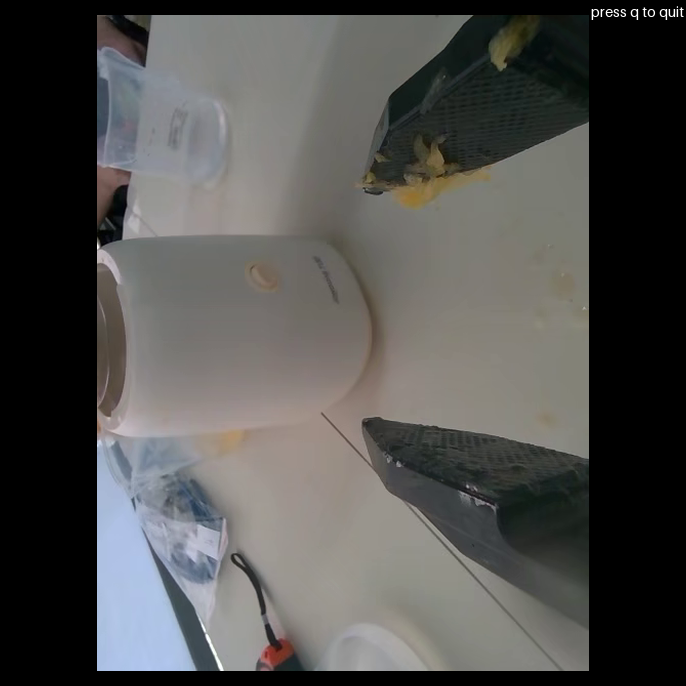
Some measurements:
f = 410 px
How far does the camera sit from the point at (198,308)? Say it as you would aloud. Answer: Two hundred two millimetres.
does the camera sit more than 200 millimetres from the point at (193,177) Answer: Yes.
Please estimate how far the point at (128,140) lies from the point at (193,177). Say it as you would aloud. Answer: Eighty-five millimetres.
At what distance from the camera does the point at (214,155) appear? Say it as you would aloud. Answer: Four hundred eight millimetres.
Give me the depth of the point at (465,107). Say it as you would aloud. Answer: Sixty-seven millimetres.
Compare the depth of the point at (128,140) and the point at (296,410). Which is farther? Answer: The point at (128,140).
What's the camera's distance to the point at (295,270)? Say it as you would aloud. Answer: Two hundred forty-three millimetres.
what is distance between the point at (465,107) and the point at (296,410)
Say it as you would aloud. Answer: Two hundred eleven millimetres.
